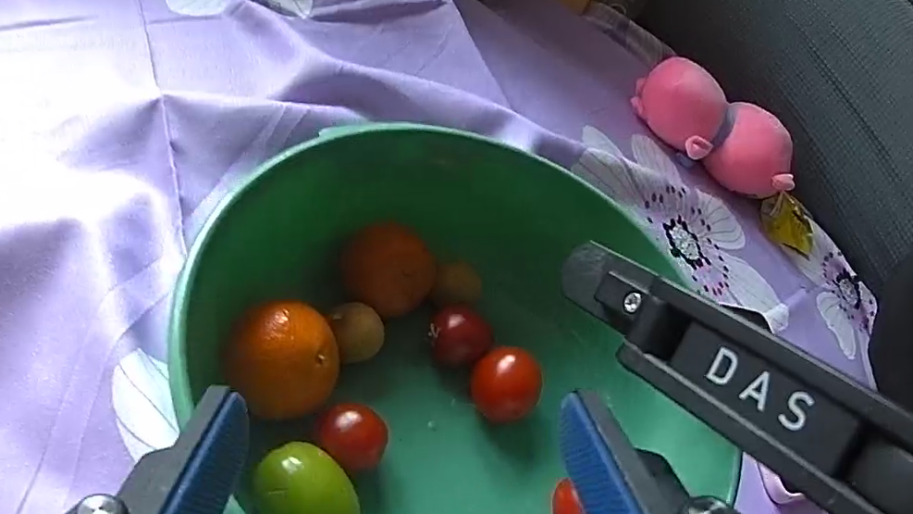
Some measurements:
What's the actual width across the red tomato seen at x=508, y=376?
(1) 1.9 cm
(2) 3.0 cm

2

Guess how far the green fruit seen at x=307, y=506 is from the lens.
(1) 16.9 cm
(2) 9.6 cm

1

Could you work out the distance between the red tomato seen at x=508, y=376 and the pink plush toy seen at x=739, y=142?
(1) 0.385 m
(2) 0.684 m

1

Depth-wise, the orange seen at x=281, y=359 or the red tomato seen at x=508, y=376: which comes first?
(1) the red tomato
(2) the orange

2

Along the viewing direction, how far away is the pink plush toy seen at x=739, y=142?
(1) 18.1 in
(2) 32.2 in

1

